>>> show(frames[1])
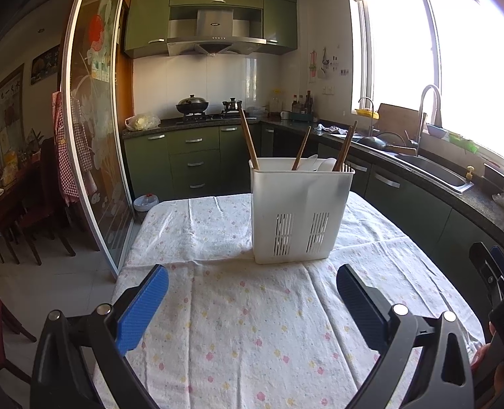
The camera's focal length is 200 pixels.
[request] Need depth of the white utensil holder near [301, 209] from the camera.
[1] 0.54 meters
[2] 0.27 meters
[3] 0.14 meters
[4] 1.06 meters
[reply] 2
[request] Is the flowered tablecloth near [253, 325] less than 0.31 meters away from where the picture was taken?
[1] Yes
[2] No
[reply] 1
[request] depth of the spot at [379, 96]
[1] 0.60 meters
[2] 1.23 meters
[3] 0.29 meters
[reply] 2
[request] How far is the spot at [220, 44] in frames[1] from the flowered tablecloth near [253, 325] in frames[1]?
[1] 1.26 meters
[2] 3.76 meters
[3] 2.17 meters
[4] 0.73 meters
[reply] 3
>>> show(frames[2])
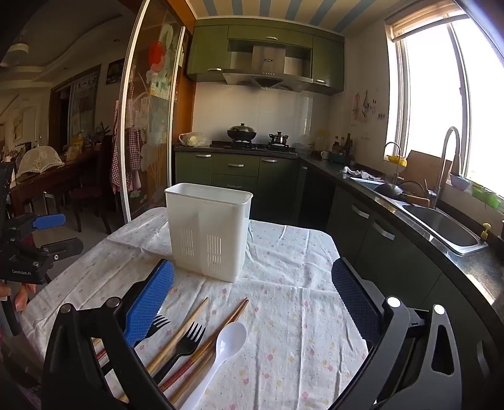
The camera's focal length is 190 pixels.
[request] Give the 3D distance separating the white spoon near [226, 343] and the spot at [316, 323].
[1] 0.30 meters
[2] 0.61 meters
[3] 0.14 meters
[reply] 3
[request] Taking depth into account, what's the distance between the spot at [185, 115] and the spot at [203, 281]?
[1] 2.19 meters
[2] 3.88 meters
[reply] 1
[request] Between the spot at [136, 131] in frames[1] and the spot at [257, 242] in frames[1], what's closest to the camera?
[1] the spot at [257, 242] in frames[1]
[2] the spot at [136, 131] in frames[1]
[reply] 1
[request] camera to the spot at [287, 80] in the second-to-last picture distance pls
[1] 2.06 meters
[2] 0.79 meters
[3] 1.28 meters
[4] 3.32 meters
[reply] 1
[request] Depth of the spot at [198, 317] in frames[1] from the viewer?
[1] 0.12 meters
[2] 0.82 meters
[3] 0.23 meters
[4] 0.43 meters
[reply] 3
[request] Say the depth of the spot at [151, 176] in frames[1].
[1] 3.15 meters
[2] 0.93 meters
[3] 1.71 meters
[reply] 3
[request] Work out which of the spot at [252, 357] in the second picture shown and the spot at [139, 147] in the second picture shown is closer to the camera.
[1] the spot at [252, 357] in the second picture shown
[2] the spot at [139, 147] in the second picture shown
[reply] 1
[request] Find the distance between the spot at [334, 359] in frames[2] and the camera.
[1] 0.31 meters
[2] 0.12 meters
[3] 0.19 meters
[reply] 3
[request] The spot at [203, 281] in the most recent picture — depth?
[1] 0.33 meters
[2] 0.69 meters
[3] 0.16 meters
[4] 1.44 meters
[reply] 1
